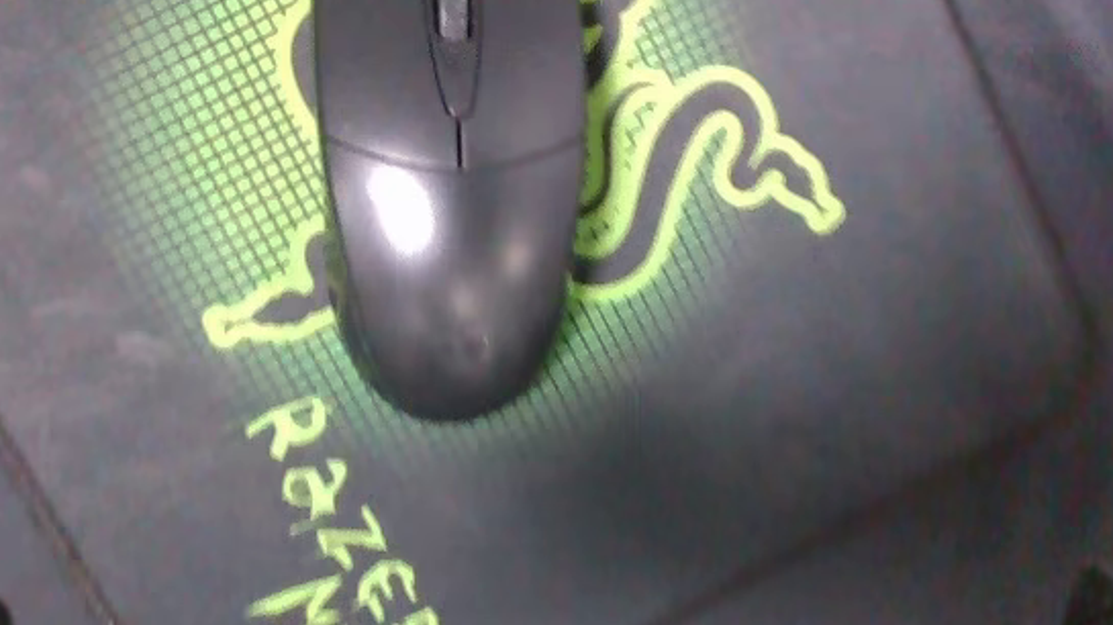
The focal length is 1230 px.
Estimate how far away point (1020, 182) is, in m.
0.30
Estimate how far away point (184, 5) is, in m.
0.27
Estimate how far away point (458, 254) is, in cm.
25.1
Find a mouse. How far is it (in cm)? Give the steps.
Location: (444, 17)
Edge pixels: (323, 165), (585, 156)
Span in the image = √((585 − 323)² + (165 − 156)²) = 262 px
Actual span ≈ 5.3 cm
Depth = focal length × actual span / span in the image = 1230 × 5.3 / 262 = 24.9 cm
